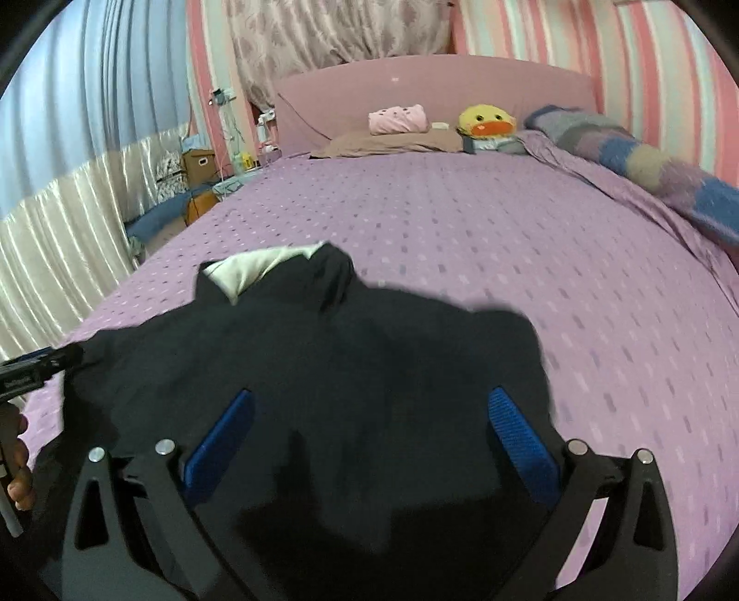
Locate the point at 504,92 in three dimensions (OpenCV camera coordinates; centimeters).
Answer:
(73.5, -109.0, 105.9)

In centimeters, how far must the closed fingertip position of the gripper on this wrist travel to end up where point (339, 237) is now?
35.5

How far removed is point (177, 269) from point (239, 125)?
1.59 metres

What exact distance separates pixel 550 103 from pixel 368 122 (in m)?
1.03

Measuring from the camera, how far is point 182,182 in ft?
4.69

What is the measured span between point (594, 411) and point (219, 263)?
0.40 metres

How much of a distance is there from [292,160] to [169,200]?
856 millimetres

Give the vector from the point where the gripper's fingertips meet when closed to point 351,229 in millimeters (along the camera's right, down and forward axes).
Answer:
(-20, -158, 343)

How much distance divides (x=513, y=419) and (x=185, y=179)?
1.99 m

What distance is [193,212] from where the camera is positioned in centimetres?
144.2

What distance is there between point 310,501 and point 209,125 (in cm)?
221.2

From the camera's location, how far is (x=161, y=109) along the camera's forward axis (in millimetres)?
1253

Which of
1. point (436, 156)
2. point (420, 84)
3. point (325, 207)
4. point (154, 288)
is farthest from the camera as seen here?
point (420, 84)

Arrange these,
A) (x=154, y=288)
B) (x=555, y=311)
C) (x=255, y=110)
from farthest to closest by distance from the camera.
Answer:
(x=255, y=110) > (x=154, y=288) > (x=555, y=311)

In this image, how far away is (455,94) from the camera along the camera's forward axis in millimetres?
1132

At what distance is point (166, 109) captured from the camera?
129.4 centimetres

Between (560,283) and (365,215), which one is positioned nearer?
(560,283)

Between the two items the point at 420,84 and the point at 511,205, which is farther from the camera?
the point at 420,84

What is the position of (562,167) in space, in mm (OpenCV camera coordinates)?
(675, -456, 718)

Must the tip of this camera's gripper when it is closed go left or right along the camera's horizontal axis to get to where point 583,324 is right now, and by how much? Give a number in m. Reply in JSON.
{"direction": "right", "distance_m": 0.225}

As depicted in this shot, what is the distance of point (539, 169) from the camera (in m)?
0.73

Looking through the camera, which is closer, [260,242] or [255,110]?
[260,242]

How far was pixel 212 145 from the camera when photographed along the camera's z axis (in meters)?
1.61

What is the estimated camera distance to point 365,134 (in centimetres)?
122.2

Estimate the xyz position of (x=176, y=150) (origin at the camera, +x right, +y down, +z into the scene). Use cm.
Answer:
(-131.8, -107.6, 149.8)

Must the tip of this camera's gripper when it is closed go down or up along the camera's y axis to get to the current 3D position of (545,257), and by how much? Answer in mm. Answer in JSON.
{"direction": "up", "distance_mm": 98}

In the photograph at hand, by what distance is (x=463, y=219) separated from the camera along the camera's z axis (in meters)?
0.45
